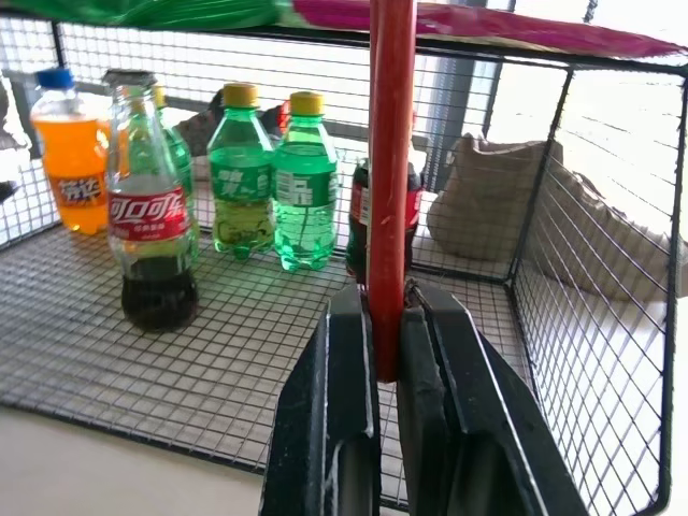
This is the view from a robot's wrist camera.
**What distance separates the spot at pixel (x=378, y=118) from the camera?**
7.7 centimeters

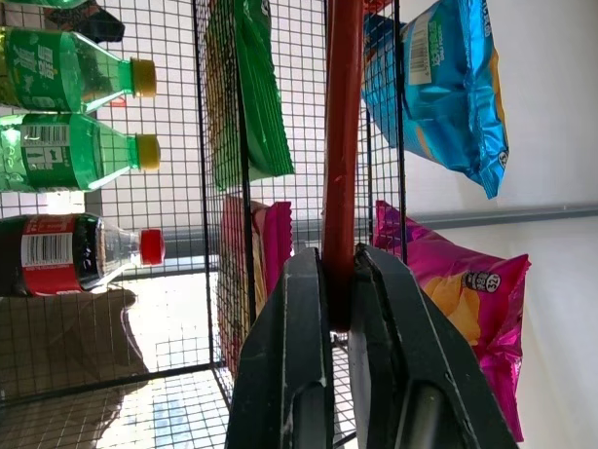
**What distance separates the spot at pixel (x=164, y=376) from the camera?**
37.0 centimeters

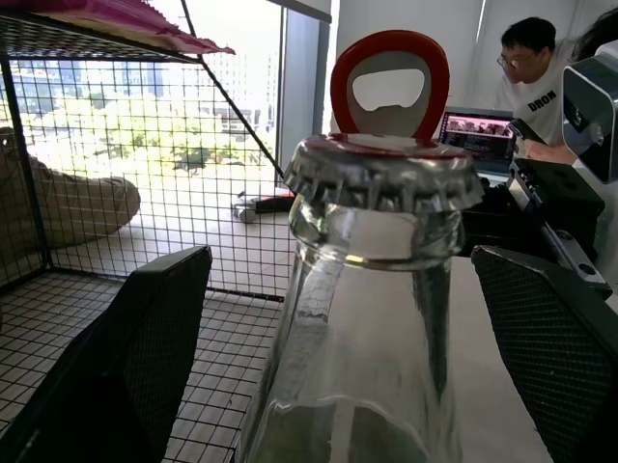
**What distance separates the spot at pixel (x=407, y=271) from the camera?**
8.2 centimeters

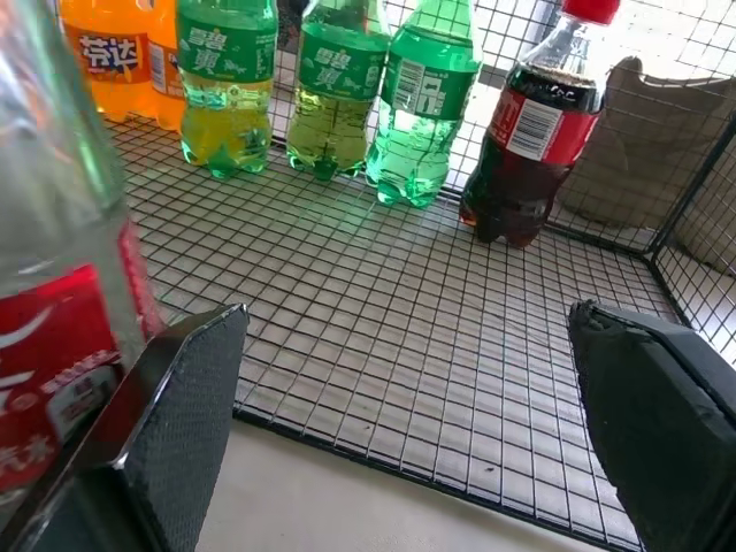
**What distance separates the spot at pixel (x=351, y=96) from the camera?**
30.1 centimeters

